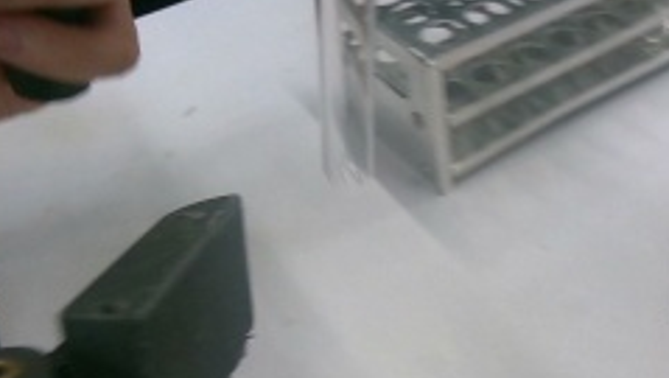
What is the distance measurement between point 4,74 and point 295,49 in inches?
8.53

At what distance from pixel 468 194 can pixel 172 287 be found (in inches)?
8.88

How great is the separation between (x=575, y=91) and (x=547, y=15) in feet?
0.183

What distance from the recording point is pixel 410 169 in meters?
0.308

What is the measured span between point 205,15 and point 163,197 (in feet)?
0.645

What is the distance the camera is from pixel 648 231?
24.8cm

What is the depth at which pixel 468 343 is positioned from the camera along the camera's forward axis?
22.7 cm

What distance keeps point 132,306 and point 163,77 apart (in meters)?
0.370

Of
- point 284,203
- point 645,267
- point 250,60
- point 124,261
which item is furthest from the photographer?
point 250,60

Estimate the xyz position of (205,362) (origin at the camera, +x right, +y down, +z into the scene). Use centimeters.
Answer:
(-1.8, 2.4, 8.6)

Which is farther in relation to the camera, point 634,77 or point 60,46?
point 634,77

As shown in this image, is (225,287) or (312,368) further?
(312,368)

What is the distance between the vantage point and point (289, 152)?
338 millimetres

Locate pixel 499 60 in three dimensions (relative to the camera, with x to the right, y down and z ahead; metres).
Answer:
(0.077, -0.060, 0.280)

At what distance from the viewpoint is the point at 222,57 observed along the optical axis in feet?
1.401

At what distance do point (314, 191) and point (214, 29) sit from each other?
20.2 cm

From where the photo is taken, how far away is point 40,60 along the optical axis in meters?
0.214

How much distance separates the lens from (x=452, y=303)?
24.2cm

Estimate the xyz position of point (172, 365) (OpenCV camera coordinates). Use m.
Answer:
(-0.020, 0.022, 0.077)

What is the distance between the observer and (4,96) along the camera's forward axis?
0.762ft

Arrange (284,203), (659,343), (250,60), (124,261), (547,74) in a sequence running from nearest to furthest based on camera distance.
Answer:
1. (124,261)
2. (659,343)
3. (547,74)
4. (284,203)
5. (250,60)

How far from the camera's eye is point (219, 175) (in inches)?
13.24

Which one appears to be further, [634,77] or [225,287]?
[634,77]
